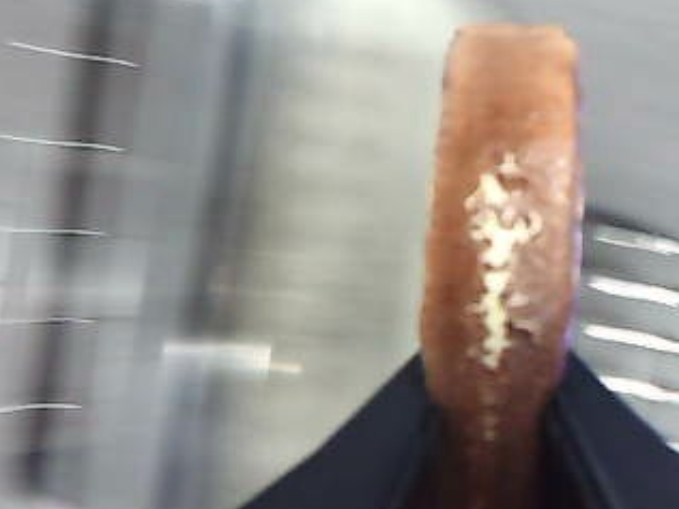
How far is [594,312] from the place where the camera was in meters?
0.379

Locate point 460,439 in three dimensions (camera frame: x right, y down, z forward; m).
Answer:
(0.013, 0.020, 0.106)

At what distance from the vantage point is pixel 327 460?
98 mm

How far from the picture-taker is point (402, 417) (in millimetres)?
105

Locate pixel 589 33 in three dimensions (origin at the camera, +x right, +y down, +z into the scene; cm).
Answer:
(9.9, -8.8, 37.6)

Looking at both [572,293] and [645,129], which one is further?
[645,129]

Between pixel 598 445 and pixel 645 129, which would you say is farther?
pixel 645 129

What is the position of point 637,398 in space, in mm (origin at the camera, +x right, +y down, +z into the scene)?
(114, 56, 371)

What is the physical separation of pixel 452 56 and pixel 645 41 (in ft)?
0.924

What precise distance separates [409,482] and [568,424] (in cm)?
1.8

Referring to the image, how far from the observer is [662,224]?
0.365 m

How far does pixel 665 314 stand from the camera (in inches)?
14.36

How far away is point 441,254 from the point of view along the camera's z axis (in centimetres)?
10.4

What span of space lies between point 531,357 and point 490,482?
0.55 inches

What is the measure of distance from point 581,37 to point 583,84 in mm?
19

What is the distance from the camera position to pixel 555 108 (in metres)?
0.103

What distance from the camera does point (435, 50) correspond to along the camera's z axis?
1.206 ft

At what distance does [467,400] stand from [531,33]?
4.2 centimetres

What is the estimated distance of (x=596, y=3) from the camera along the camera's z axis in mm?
374

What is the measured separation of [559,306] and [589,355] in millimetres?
289
